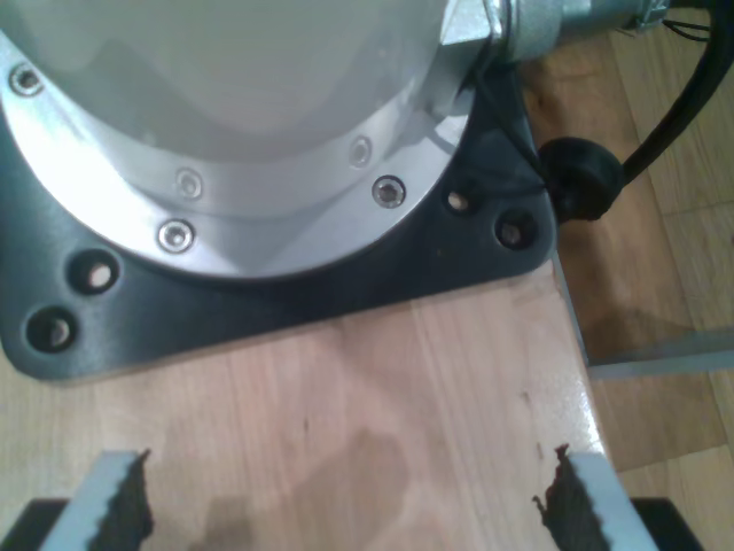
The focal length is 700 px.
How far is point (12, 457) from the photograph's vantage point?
177mm

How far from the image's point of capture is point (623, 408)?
930 millimetres

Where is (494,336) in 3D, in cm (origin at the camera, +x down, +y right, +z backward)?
(1.6, 3.6, -19.8)

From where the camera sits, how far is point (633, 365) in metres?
0.609

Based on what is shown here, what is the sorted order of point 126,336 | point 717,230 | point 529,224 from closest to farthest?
point 126,336
point 529,224
point 717,230

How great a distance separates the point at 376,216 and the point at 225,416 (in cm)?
6.7

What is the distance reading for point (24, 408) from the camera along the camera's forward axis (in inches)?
7.05

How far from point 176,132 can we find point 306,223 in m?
0.055

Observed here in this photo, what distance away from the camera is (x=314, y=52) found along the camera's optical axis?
78 mm

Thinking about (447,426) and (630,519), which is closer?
(630,519)

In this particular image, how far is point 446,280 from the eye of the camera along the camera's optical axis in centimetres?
19.4

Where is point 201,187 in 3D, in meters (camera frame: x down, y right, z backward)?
(-0.015, -0.028, -0.116)

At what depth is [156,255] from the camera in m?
0.165

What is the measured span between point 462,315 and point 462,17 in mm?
110

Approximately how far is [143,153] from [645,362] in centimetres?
55.6

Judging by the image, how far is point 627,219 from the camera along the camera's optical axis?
0.971m

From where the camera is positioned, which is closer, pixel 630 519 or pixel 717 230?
pixel 630 519

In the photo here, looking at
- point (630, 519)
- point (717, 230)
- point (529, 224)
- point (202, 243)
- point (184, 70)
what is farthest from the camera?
point (717, 230)

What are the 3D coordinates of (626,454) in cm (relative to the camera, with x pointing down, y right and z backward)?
(22.6, 33.7, -92.1)

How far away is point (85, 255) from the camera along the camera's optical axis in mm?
168

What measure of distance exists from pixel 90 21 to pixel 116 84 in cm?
1.3

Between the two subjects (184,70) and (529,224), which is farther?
(529,224)

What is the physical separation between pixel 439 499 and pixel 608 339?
0.818 m
